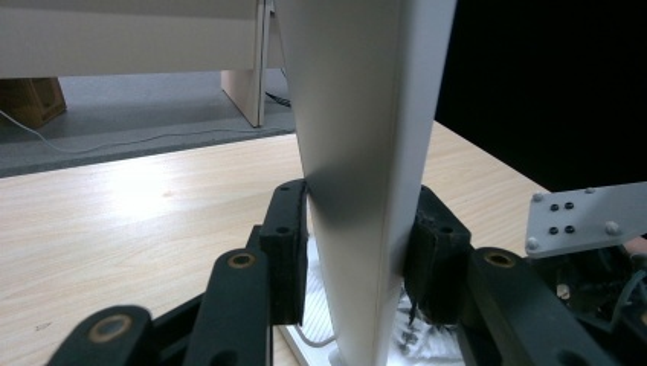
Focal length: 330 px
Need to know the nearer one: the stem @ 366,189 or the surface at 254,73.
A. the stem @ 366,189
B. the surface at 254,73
A.
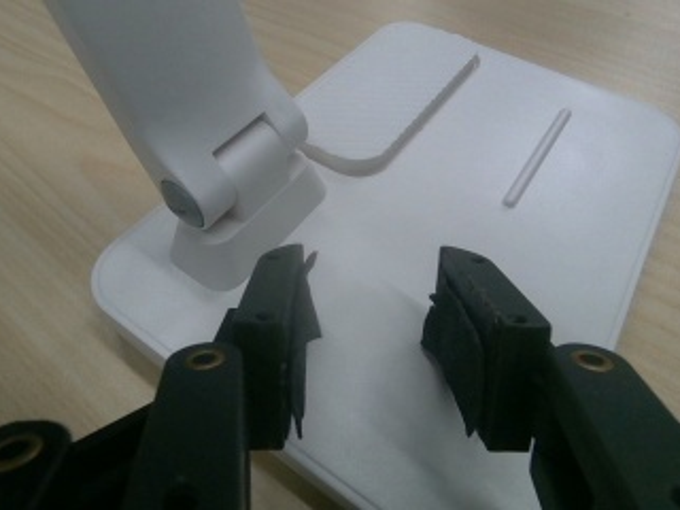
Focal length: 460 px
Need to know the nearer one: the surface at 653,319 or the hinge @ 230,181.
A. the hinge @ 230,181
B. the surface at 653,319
A.
